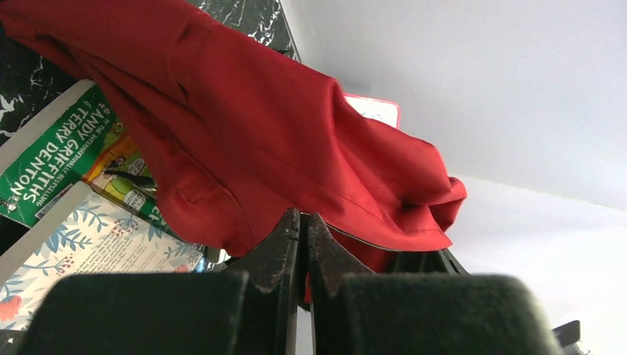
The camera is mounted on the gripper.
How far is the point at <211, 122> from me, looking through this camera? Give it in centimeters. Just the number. 21.3
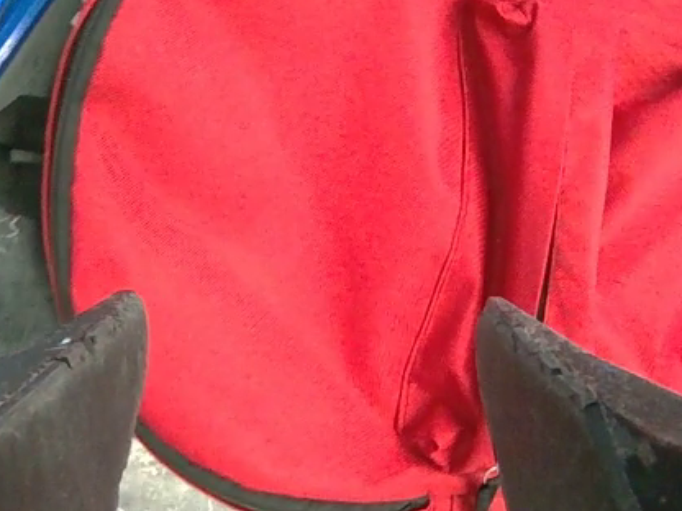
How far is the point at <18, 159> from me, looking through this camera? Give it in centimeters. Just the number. 31.6
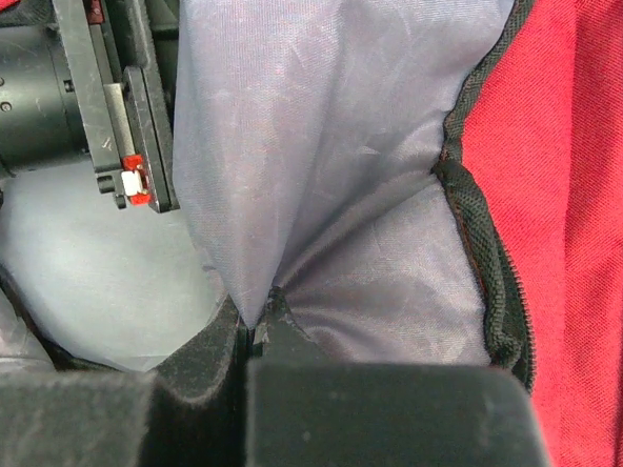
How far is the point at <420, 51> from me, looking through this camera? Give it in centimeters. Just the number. 17.2
